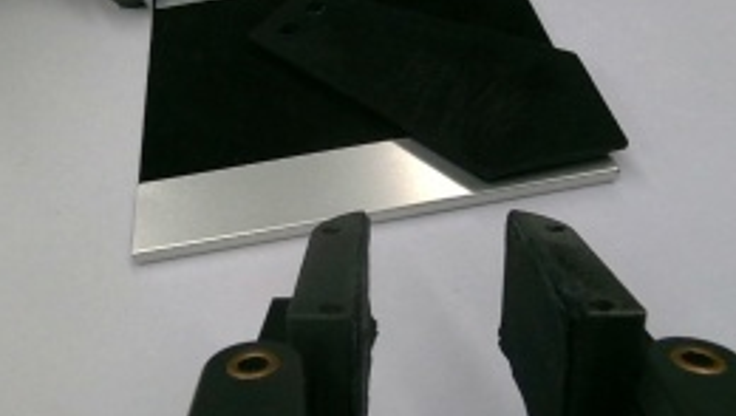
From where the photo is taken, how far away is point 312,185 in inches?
8.19

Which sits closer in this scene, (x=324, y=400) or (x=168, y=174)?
(x=324, y=400)

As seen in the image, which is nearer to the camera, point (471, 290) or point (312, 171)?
point (471, 290)

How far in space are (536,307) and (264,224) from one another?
129 mm

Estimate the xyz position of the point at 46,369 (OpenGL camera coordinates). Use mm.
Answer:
(-92, -46, -177)

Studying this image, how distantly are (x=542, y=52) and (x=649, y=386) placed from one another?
17.9 cm

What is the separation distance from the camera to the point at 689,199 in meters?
0.20

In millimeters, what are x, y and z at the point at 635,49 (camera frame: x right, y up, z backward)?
(105, 62, -239)

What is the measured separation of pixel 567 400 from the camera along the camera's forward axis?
2.93 inches

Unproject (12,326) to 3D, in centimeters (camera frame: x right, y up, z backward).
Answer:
(-10.7, -3.6, -18.6)

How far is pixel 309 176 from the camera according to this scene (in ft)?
0.69

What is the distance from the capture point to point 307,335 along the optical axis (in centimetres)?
7.3

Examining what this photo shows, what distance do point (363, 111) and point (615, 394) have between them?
0.539 feet

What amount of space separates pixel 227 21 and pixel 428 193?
0.12 metres

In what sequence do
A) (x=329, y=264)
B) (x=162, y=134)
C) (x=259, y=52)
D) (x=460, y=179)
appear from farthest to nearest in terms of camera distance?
(x=259, y=52)
(x=162, y=134)
(x=460, y=179)
(x=329, y=264)

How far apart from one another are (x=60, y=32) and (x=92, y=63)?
1.16 inches

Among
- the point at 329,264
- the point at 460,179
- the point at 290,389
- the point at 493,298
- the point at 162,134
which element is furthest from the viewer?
the point at 162,134

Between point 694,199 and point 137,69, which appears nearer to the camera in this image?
point 694,199

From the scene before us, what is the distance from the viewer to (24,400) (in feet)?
0.56

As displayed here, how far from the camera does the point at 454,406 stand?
0.531 ft

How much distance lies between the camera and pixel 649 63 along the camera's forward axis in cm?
23.3

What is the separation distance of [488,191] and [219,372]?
0.14 metres

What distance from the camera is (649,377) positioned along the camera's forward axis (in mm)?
69
